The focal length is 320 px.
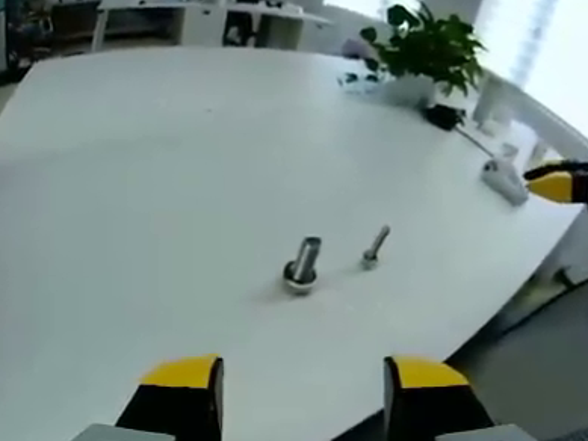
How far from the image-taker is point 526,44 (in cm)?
172.0

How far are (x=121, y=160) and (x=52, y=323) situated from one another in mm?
275

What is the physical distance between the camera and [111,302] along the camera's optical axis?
0.27 metres

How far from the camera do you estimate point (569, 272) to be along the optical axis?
67.56 inches

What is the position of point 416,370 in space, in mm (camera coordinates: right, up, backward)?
(39, -49, -90)

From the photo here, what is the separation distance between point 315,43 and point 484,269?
133.16 inches

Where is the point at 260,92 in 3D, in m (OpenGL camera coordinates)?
(-0.082, 0.311, -0.738)

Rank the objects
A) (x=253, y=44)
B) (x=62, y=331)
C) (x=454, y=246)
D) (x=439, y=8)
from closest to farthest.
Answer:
(x=62, y=331), (x=454, y=246), (x=439, y=8), (x=253, y=44)

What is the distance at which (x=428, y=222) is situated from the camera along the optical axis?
483 mm

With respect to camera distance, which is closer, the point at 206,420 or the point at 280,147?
the point at 206,420

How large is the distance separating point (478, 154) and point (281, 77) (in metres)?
0.62

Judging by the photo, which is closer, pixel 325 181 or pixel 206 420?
pixel 206 420

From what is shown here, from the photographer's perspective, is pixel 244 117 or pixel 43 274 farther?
pixel 244 117

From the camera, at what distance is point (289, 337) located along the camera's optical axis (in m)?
0.29

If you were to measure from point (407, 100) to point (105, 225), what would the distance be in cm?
96.7

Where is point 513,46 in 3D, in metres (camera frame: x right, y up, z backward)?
(1.731, 1.379, -1.822)

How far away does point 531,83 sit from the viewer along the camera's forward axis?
1809 mm

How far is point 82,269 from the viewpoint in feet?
0.93

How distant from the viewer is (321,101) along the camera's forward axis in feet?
2.56

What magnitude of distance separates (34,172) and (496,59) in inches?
113.23

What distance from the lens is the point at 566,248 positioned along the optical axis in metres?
1.71

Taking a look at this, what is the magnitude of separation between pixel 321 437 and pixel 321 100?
0.75 metres

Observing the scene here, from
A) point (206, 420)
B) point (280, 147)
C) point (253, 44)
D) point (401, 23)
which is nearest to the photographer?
point (206, 420)
